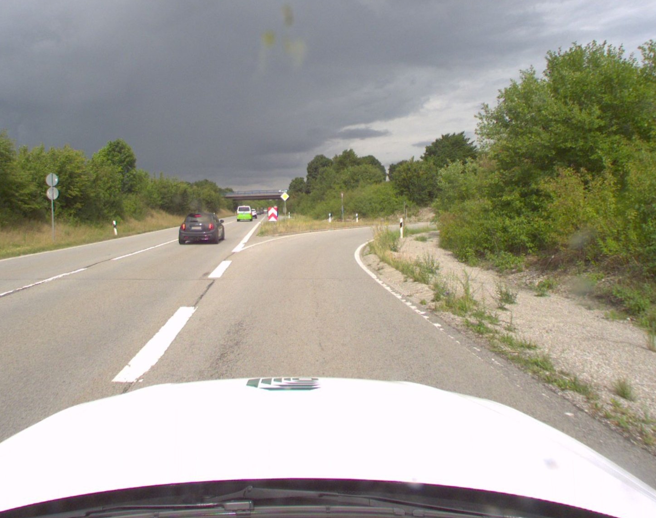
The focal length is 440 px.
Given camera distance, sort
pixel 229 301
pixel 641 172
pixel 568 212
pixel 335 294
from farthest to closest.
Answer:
pixel 568 212 → pixel 641 172 → pixel 335 294 → pixel 229 301

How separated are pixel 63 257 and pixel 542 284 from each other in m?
13.8

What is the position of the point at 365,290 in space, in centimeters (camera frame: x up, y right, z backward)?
(-54, 63, -819)

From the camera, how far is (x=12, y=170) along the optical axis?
860 inches

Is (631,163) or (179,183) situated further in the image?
(179,183)

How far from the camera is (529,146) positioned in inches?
468

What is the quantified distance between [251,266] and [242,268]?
0.35 m

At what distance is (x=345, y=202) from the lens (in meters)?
51.7

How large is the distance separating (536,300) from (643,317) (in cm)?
163

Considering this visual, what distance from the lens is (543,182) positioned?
11.5m

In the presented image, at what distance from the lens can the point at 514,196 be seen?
1239 centimetres

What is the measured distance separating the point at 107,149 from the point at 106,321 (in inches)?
1645

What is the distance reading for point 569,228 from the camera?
9941 millimetres

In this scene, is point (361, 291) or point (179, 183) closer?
point (361, 291)

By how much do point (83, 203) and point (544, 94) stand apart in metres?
29.1

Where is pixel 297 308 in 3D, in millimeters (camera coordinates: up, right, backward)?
(-714, -507, -6786)

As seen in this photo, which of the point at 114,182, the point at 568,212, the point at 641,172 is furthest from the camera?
the point at 114,182

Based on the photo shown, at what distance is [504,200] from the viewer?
43.9ft

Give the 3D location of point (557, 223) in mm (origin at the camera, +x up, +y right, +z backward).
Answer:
(827, 5049, -10553)

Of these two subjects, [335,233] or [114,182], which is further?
[114,182]

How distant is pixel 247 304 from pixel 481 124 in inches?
419

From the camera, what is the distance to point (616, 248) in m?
8.73

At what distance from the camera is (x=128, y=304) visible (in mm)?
6922
